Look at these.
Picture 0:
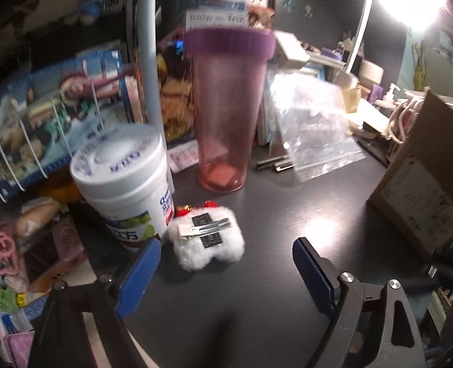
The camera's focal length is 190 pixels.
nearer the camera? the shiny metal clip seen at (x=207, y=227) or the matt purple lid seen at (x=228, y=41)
The matt purple lid
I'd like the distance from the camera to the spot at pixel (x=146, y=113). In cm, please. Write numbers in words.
Fourteen centimetres
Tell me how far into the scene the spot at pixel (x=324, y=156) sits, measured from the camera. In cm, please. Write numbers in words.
Twenty-six centimetres
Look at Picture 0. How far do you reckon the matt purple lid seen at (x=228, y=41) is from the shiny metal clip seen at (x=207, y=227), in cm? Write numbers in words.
Fourteen centimetres
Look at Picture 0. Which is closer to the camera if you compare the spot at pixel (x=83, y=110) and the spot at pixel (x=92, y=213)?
The spot at pixel (x=83, y=110)
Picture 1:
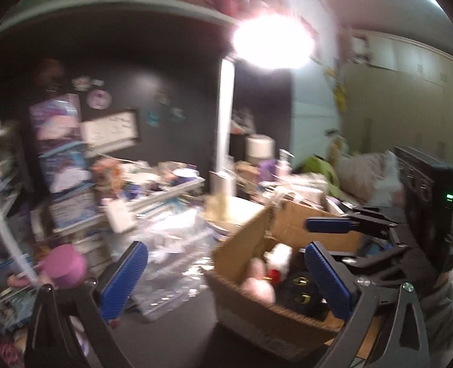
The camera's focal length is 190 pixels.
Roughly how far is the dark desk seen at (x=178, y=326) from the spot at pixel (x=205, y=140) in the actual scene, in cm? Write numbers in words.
Fifty-six centimetres
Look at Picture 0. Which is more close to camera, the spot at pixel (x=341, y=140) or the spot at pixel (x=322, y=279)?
The spot at pixel (x=322, y=279)
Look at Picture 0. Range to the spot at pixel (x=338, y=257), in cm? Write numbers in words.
Sixteen centimetres
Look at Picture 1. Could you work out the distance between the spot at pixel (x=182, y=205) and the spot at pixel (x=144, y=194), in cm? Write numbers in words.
Nine centimetres
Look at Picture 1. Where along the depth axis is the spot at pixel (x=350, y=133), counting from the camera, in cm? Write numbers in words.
Two hundred twenty centimetres
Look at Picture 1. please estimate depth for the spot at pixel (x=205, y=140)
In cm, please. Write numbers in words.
Sixty-four centimetres
